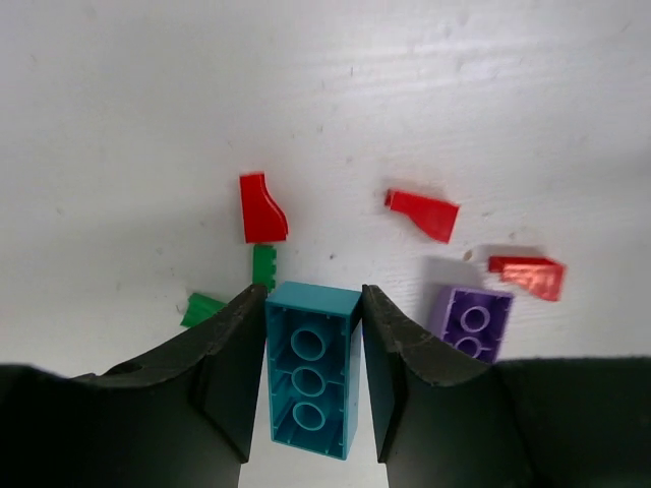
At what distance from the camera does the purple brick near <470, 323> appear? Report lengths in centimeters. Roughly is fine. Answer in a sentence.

Seen from the camera, the purple brick near <470, 323> lies at a depth of 19 cm.

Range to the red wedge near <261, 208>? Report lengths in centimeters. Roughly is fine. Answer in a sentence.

As far as I can tell, the red wedge near <261, 208> is 18 cm from the camera.

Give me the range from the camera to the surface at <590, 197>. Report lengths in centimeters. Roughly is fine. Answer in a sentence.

The surface at <590, 197> has a depth from the camera of 20 cm.

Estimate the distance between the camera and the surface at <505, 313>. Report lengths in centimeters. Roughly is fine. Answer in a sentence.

The range from the camera to the surface at <505, 313> is 19 cm.

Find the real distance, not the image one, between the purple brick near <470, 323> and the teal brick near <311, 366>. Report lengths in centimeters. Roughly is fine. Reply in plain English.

Straight-line distance, the purple brick near <470, 323> to the teal brick near <311, 366>: 10 cm.

